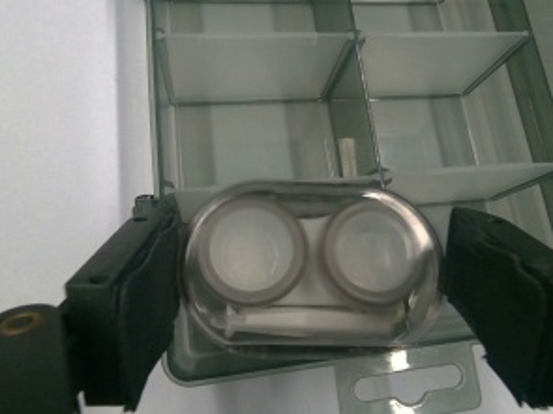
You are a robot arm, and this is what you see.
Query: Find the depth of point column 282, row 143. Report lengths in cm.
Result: Estimated at 16.2 centimeters.
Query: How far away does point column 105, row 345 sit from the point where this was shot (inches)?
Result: Depth: 2.4 inches.
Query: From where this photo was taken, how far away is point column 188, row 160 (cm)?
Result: It's about 15.5 centimeters away.
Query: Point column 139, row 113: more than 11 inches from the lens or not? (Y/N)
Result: N
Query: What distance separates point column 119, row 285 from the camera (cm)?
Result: Maybe 6.3 centimeters.
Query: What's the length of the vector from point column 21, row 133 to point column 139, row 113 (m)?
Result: Around 0.043 meters.
